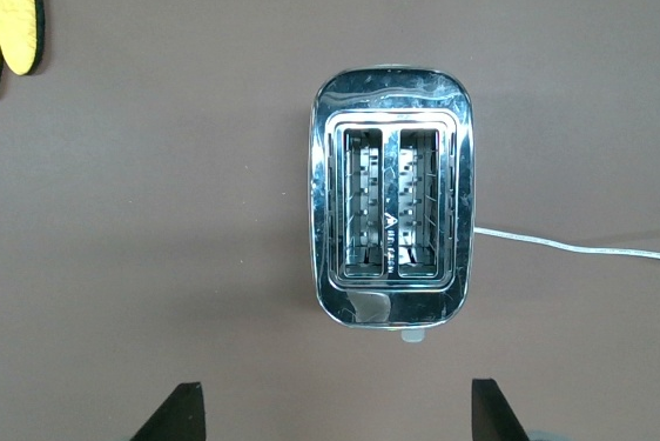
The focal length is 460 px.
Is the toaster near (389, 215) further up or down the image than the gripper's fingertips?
Up.
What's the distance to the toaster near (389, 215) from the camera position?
42.9 cm.
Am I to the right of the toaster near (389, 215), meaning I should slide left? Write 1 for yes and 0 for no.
0
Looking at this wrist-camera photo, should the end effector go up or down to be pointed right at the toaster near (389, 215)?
Up.
